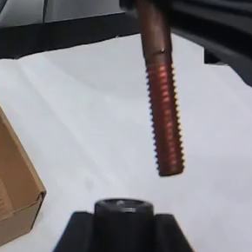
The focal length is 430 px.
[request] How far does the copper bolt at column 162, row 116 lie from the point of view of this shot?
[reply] Around 12.4 centimeters
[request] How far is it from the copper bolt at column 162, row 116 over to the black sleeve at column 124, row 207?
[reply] Around 3.2 centimeters
